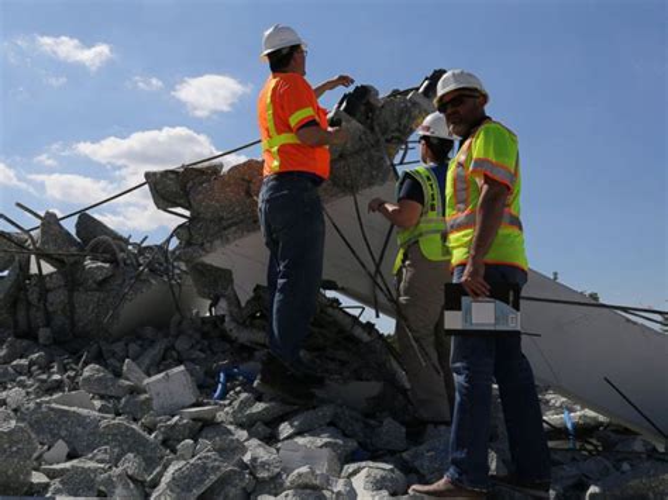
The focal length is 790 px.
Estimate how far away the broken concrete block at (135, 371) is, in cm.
530.1
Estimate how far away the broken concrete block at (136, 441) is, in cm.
413.7
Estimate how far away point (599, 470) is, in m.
4.324
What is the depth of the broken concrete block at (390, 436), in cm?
449.6
